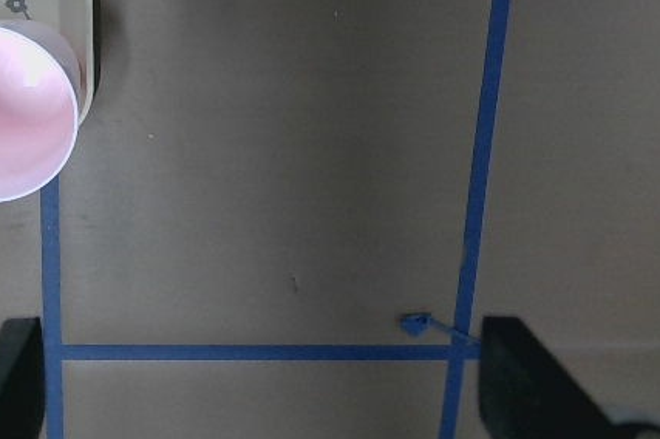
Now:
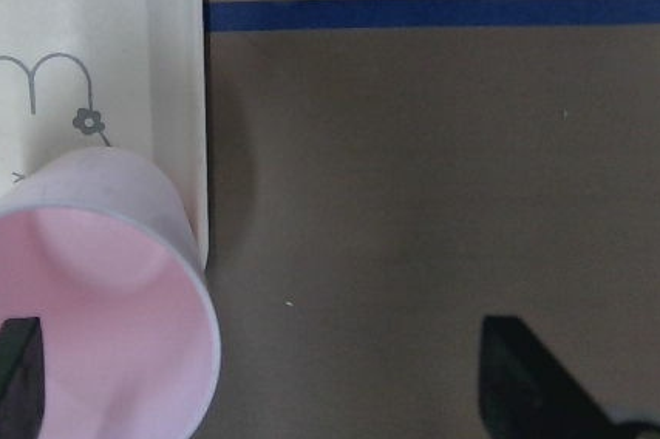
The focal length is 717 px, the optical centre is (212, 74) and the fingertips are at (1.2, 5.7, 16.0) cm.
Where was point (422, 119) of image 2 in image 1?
[241, 13]
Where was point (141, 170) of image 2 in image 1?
[50, 34]
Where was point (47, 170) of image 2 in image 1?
out of view
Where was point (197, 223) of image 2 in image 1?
[85, 72]
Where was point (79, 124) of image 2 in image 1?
[10, 5]
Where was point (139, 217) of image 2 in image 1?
[44, 47]
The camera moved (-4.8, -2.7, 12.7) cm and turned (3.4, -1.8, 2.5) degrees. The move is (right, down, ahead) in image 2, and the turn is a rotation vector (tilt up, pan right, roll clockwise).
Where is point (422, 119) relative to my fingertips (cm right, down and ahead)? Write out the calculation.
Same point in image 1: (241, 13)
Lens distortion: small
Corrected for the turn = (241, 13) rotated by (-3.4, 1.8, -2.5) degrees = (262, 54)
Parallax in x = 262 - 422 = -160 px
Pixels from centre = 262 - 212 = 50 px
Depth = (focal length * move right - pixels from centre * move ahead) / parallax = (717 * (-4.8) - 50 * 12.7) / (-160) = (-3441.6 - 635) / (-160) = -4076.6 / (-160) = 25.5 cm
Right of the camera = (x - centre x) * depth / focal length = (422 - 212) * 25.5 / 717 = 7.5 cm
Down from the camera = (y - centre y) * depth / focal length = (119 - 74) * 25.5 / 717 = 1.6 cm
Offset = (right, down, depth) - fingertips = (7.5, 1.6, 25.5) - (1.2, 5.7, 16.0) = (6.3, -4.1, 9.5) cm
Would the fingertips close on that exact spot? no
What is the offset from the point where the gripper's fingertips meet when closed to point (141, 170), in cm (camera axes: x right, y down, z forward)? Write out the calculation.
Same point in image 1: (50, 34)
Lens distortion: small
Corrected for the turn = (50, 34) rotated by (-3.4, 1.8, -2.5) degrees = (73, 83)
Parallax in y = 83 - 170 = -87 px
Pixels from centre = 83 - 74 = 9 px
Depth = (focal length * move down - pixels from centre * move ahead) / parallax = (717 * (-2.7) - 9 * 12.7) / (-87) = (-1935.9 - 114.3) / (-87) = -2050.2 / (-87) = 23.6 cm
Right of the camera = (x - centre x) * depth / focal length = (141 - 212) * 23.6 / 717 = -2.3 cm
Down from the camera = (y - centre y) * depth / focal length = (170 - 74) * 23.6 / 717 = 3.2 cm
Offset = (right, down, depth) - fingertips = (-2.3, 3.2, 23.6) - (1.2, 5.7, 16.0) = (-3.5, -2.5, 7.6) cm
Would the fingertips close on that exact spot? no
